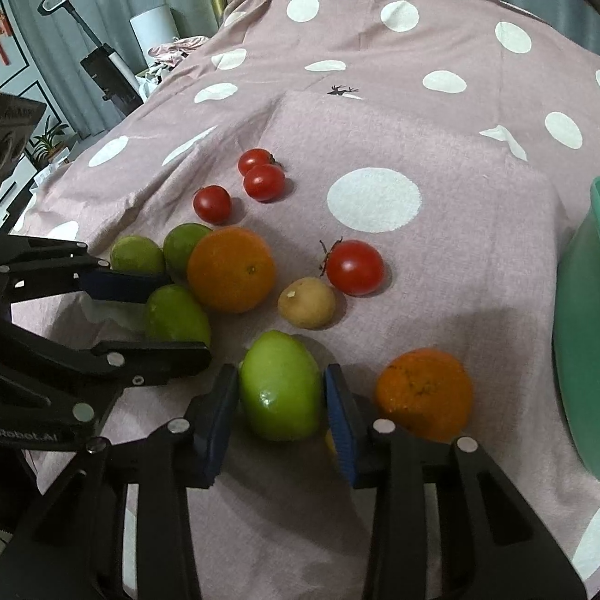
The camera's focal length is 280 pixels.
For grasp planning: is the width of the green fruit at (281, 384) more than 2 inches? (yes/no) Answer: no
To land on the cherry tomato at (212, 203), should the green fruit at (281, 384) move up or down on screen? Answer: up
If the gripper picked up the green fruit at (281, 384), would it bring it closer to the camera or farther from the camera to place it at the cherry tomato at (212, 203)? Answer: farther
